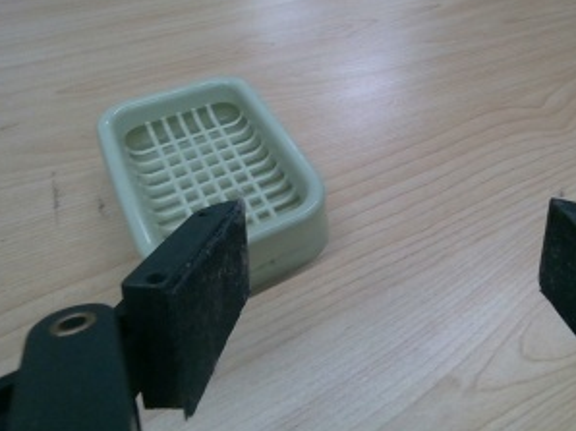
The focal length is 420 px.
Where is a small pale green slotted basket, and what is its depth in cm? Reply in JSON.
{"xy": [200, 147], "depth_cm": 23.0}
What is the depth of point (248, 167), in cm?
22.3
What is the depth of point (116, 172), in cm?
19.5
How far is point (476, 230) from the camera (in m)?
0.225
